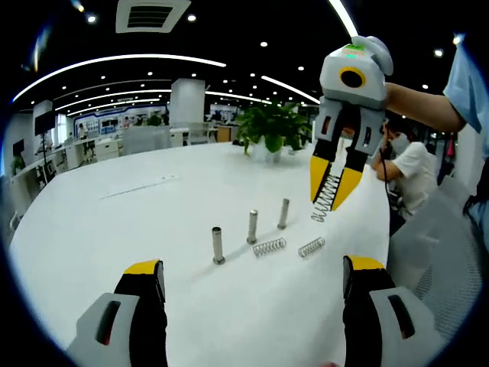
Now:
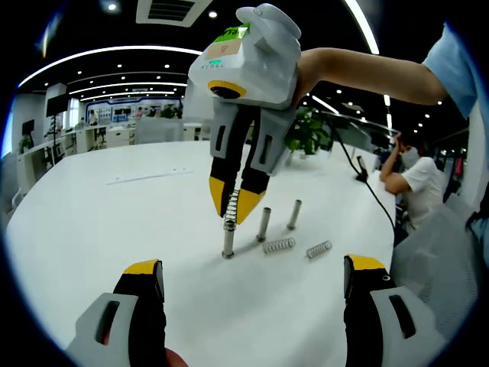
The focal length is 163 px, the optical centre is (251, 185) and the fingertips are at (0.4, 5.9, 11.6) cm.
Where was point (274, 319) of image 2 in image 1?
[270, 320]
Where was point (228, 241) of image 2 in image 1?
[217, 247]
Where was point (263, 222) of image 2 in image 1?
[251, 224]
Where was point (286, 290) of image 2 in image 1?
[279, 292]
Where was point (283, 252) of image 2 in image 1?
[275, 253]
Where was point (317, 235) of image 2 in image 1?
[308, 232]
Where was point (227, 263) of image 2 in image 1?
[219, 268]
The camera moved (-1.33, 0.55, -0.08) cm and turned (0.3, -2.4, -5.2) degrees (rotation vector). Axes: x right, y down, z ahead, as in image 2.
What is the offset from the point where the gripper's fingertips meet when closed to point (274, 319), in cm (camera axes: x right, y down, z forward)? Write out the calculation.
Same point in image 1: (270, 320)
Lens distortion: too large to triangulate
Depth by eye ≈ 13.1 cm
Right of the camera ≈ 2.6 cm
Down from the camera ≈ 14.6 cm
From the fingertips = (right, down, depth) - fingertips = (2.6, 14.6, 13.1) - (0.4, 5.9, 11.6) = (2.2, 8.7, 1.5) cm
Between the fingers? no
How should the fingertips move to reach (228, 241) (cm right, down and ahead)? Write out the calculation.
Same point in image 1: (217, 247)
Lens distortion: too large to triangulate
Depth by eye ≈ 20.0 cm
Right of the camera ≈ -3.0 cm
Down from the camera ≈ 7.4 cm
From the fingertips = (right, down, depth) - fingertips = (-3.0, 7.4, 20.0) - (0.4, 5.9, 11.6) = (-3.4, 1.5, 8.4) cm
Between the fingers? no
